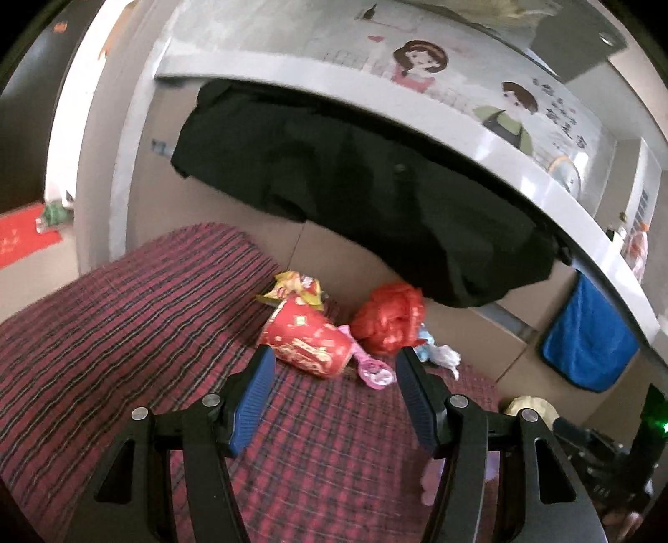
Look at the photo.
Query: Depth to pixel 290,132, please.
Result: 32.4 cm
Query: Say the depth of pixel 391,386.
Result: 29.6 cm
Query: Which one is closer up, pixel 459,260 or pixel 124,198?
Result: pixel 459,260
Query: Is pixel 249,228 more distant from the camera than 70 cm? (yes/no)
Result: no
